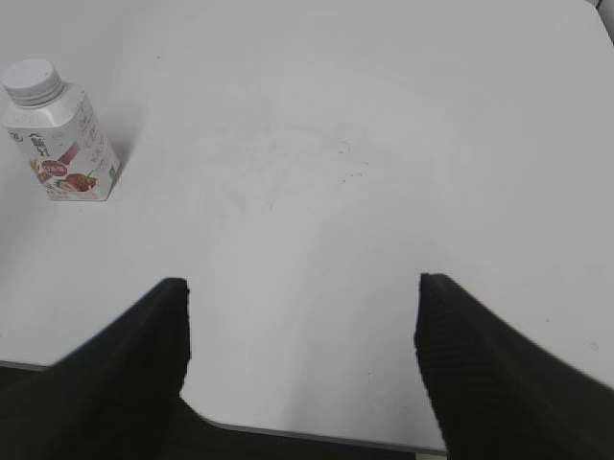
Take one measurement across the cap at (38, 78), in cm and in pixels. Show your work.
Real span ≈ 3.8 cm
Edges: (10, 94), (55, 69)
Apparent span = √((55 - 10)² + (94 - 69)²) = 51 px
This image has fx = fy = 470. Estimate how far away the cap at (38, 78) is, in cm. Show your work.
Depth = focal length × real span / apparent span = 470 × 3.8 / 51 = 35.0 cm
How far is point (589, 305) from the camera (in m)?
0.375
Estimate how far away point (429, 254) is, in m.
0.404
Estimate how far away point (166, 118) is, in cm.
51.2
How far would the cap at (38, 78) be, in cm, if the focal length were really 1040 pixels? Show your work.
Depth = focal length × real span / apparent span = 1040 × 3.8 / 51 = 77.5 cm
